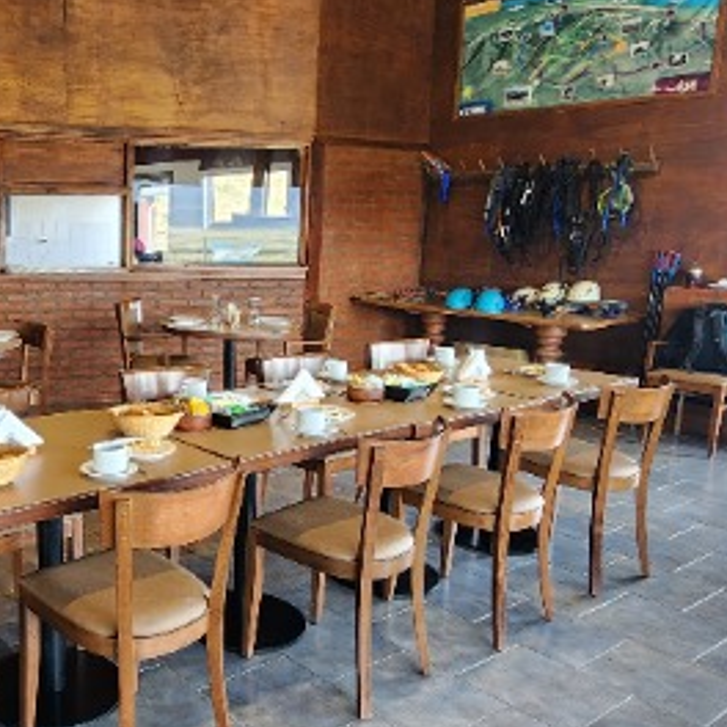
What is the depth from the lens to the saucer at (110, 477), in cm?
245.5
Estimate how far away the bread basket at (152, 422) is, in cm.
279.5
